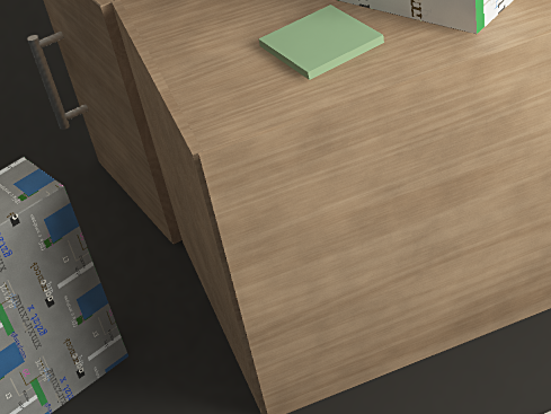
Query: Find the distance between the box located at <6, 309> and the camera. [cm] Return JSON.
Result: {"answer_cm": 81.4}
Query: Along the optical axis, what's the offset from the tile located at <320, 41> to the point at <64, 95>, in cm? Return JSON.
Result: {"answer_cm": 56.0}
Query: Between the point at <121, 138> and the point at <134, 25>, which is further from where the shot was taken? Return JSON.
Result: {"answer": "point at <121, 138>"}
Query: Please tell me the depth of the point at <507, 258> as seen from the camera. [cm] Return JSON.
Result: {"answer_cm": 83.7}
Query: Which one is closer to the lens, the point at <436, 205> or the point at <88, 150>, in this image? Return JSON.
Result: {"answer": "point at <436, 205>"}
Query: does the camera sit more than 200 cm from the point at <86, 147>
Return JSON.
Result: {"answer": false}
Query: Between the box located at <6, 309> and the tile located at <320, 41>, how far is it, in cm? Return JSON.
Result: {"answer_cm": 33.0}
